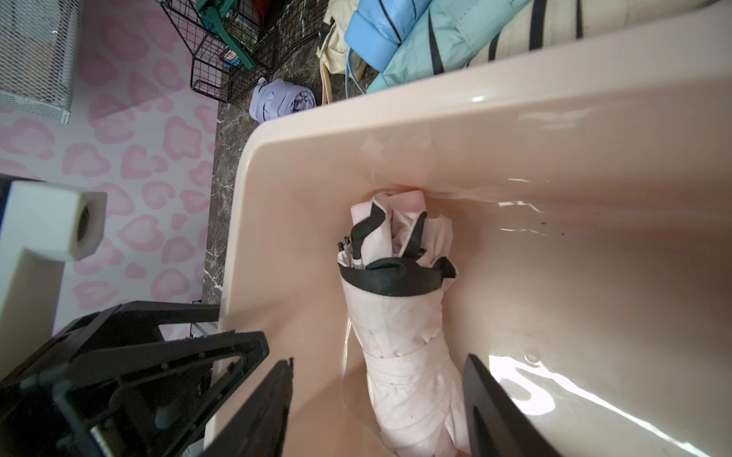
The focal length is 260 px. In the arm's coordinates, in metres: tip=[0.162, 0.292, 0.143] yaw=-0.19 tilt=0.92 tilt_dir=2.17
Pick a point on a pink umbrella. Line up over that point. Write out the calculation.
Pink umbrella: at (396, 309)
Going straight down, the gripper lands at: (489, 323)
Offset right in the picture ≈ -0.025 m
Offset up in the picture ≈ 0.015 m
Picture right, in the arm's axes = (cos(yaw), sin(yaw)) = (cos(-0.19), sin(-0.19)) = (0.982, -0.189)
Picture up, in the arm's axes = (-sin(yaw), cos(yaw)) = (0.189, 0.982)
Move = offset right × picture right + offset up × picture up = -0.025 × (0.982, -0.189) + 0.015 × (0.189, 0.982) = (-0.022, 0.019) m
New position = tip + move = (0.162, 0.292) + (-0.022, 0.019) = (0.140, 0.311) m
Length of the move = √((-0.022)² + 0.019²) = 0.029 m
Lined up already (within 0.02 m)? 0.029 ≥ 0.02, so no
